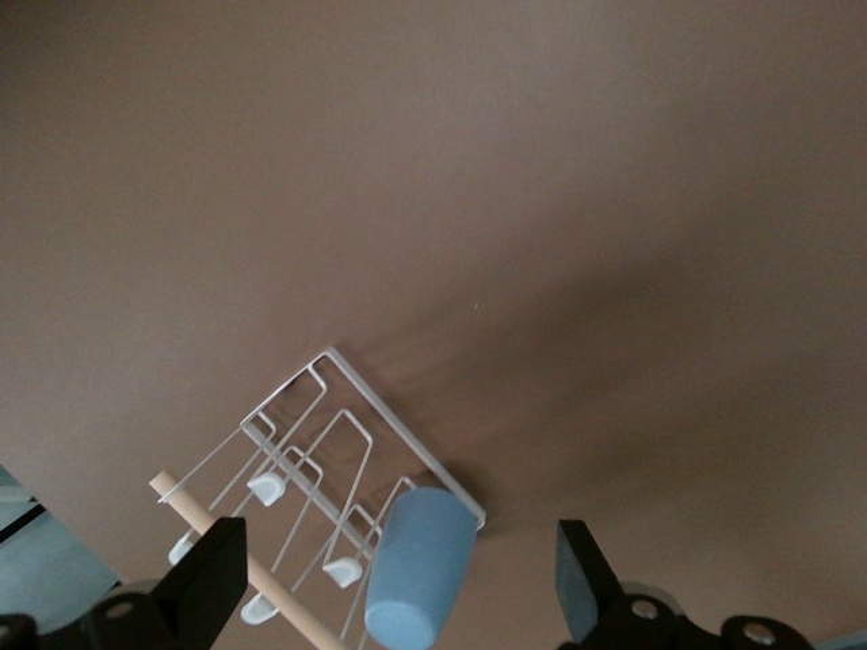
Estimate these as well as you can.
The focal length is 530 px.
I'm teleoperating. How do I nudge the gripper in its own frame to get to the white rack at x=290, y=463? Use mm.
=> 140 mm to the left, then 105 mm down, then 360 mm forward
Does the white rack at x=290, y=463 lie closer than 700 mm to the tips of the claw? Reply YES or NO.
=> YES
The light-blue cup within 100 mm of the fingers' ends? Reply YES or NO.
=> NO
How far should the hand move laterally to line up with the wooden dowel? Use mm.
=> 109 mm to the left
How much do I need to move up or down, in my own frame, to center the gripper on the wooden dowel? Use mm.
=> 125 mm down
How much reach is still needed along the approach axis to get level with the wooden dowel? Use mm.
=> 181 mm
